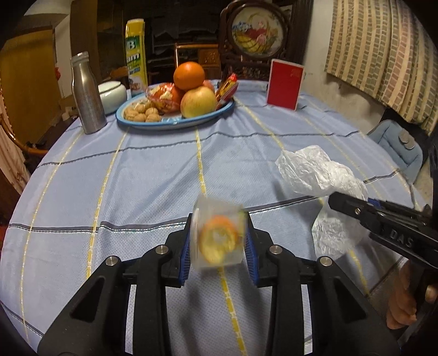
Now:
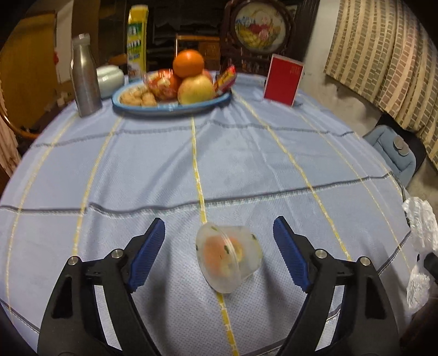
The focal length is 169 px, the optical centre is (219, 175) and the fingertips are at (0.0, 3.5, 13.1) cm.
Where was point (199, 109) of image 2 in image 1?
[203, 121]
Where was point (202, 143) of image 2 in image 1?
[208, 155]
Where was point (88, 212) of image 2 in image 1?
[100, 231]
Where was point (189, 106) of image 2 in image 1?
[192, 119]
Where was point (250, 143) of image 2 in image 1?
[256, 153]
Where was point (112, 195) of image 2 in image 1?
[122, 212]
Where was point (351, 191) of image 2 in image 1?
[358, 194]
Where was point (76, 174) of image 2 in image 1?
[85, 193]
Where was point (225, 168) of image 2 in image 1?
[231, 180]
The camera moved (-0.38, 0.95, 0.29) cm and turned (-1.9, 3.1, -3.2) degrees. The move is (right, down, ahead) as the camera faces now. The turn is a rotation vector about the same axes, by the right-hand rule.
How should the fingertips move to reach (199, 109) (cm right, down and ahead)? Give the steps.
Match in image 1: (203, 121)
Lens distortion: small
Without the rotation = (203, 121) rotated by (1.9, -3.1, 3.2) degrees = (197, 113)
Disparity in y = 113 − 109 = 4 px, too small to triangulate
Estimated depth ≈ 32.6 cm
Right of the camera ≈ -4.1 cm
Down from the camera ≈ -13.5 cm
From the fingertips = (right, down, depth) − fingertips = (-4.1, -13.5, 32.6) − (0.0, 3.5, 13.1) = (-4.1, -17.0, 19.5) cm
Between the fingers? no
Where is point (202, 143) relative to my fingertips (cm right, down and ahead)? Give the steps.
Match in image 1: (208, 155)
Lens distortion: small
Without the rotation = (208, 155) rotated by (1.9, -3.1, 3.2) degrees = (200, 148)
Disparity in y = 148 − 143 = 5 px, too small to triangulate
Estimated depth ≈ 25.6 cm
Right of the camera ≈ -2.6 cm
Down from the camera ≈ -5.0 cm
From the fingertips = (right, down, depth) − fingertips = (-2.6, -5.0, 25.6) − (0.0, 3.5, 13.1) = (-2.6, -8.5, 12.5) cm
Between the fingers? no
